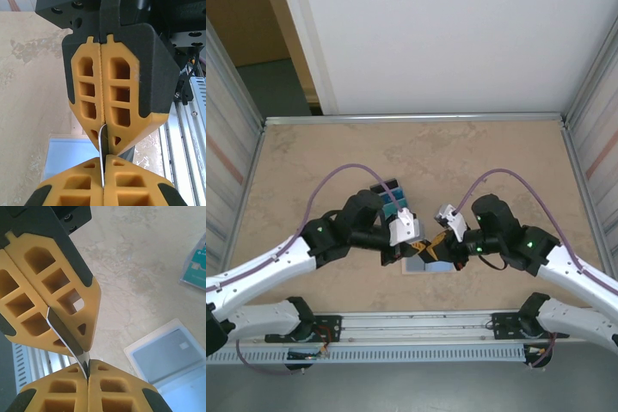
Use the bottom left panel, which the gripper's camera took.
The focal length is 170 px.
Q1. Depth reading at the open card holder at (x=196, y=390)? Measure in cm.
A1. 24.0

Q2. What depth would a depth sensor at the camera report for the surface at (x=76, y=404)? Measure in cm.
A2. 5.4

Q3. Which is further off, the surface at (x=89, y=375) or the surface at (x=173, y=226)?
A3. surface at (x=173, y=226)

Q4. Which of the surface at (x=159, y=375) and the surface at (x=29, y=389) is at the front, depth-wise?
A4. surface at (x=29, y=389)

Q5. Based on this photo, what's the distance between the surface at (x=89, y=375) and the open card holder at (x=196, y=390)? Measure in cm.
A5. 22.8

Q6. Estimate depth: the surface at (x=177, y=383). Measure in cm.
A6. 25.0

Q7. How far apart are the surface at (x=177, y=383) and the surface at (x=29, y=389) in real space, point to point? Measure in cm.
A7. 24.4

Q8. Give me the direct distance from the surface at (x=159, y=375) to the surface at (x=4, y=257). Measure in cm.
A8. 26.2

